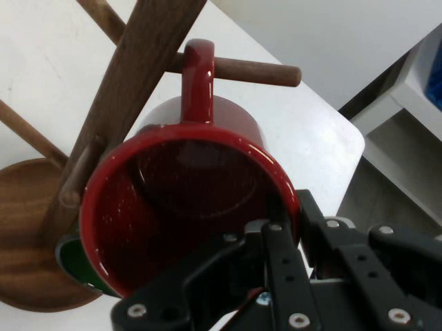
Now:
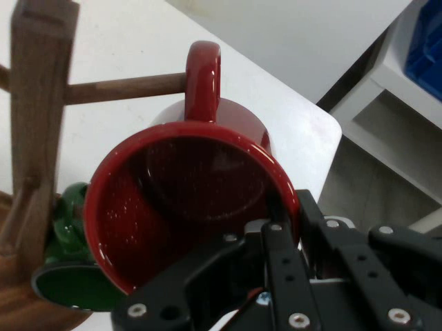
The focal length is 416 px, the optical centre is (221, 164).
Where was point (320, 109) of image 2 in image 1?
[344, 119]
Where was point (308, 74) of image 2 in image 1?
[328, 85]
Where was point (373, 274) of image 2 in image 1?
on the gripper
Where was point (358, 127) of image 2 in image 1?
[371, 143]
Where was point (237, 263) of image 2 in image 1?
moved
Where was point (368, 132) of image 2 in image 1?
[380, 149]
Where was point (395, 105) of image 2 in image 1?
[408, 126]
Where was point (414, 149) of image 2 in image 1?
[424, 172]
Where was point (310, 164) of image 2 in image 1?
[332, 173]
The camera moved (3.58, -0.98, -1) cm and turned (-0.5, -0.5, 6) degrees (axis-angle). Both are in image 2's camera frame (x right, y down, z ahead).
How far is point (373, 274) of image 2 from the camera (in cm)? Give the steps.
In image 1: it moves with the camera, so can't triangulate
Estimated depth ≈ 11.2 cm
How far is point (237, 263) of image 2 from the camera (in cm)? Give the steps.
In image 1: it moved, so can't triangulate
Estimated depth ≈ 14.1 cm
